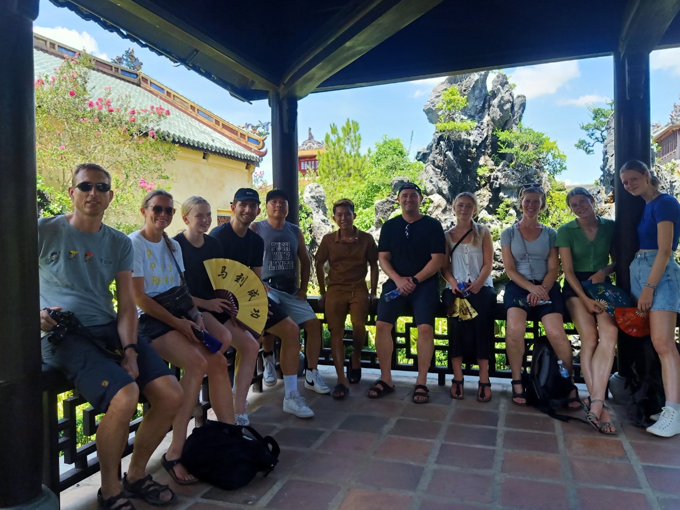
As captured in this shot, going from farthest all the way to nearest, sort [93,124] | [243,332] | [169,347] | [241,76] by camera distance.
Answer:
[93,124]
[241,76]
[243,332]
[169,347]

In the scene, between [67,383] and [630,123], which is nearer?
[67,383]

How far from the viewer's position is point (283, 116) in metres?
4.28

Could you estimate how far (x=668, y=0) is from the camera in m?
2.81

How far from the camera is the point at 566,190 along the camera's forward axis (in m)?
19.4

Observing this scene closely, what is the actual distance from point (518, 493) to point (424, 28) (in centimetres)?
330

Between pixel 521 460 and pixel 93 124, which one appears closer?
pixel 521 460

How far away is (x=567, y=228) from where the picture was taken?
141 inches

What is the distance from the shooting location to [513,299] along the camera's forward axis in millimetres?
3606

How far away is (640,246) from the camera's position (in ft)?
11.1

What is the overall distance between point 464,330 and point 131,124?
894 centimetres

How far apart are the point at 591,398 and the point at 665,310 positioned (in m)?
0.70

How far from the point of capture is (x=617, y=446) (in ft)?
9.26

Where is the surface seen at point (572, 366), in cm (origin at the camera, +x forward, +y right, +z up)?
(349, 160, -76)

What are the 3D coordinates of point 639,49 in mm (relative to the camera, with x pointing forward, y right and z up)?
(3441, 2024, 1389)

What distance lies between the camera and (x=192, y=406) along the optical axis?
104 inches

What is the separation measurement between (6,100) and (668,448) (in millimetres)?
3599

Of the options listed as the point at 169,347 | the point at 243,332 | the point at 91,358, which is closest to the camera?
the point at 91,358

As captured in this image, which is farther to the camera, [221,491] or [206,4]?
[206,4]

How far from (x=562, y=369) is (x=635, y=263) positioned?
0.84 metres

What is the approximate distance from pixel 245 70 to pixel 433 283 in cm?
217

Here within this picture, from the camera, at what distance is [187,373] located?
8.66ft

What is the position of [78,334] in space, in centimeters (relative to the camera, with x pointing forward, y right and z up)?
(219, -114, -35)
